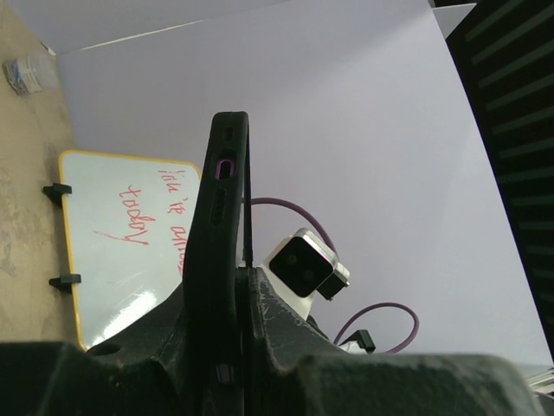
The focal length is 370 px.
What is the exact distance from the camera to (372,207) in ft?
2.886

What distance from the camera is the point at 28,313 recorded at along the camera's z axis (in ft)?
1.407

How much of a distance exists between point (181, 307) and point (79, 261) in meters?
0.527

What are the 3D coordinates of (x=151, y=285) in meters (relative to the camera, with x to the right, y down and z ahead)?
(-0.207, 0.128, 0.598)

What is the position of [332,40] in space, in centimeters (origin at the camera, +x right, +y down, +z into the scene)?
(13.3, -40.3, 90.9)

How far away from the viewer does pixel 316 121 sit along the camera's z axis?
88.3cm

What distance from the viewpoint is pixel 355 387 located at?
3.1 cm

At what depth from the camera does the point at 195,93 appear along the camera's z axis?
855 millimetres

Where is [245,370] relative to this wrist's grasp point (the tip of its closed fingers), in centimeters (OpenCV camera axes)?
(1.1, 1.6, -5.0)

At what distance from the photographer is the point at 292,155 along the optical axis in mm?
868

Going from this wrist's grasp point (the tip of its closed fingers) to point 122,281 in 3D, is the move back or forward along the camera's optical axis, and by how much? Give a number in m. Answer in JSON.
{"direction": "forward", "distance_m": 0.424}

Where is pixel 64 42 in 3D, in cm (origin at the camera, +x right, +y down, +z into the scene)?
(-47.0, -36.7, 78.6)

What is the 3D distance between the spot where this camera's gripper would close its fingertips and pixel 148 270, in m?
0.505

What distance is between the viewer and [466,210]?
90.8 cm

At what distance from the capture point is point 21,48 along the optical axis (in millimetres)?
616

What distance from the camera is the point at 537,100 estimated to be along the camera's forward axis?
2.065 m

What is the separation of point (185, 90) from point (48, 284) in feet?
1.748

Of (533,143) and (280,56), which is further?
(533,143)

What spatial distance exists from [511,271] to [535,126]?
1.596 m

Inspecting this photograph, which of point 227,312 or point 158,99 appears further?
point 158,99

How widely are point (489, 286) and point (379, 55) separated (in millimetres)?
604

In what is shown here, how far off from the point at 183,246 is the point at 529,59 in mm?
2198

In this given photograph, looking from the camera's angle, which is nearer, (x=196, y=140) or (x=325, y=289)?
(x=325, y=289)

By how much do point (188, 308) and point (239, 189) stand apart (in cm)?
3.2

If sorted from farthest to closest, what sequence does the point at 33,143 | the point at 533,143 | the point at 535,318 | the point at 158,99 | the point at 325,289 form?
1. the point at 533,143
2. the point at 535,318
3. the point at 158,99
4. the point at 33,143
5. the point at 325,289

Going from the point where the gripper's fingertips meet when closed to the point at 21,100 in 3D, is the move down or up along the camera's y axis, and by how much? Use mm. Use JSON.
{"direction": "up", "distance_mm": 198}

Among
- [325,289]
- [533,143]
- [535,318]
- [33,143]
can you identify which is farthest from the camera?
[533,143]
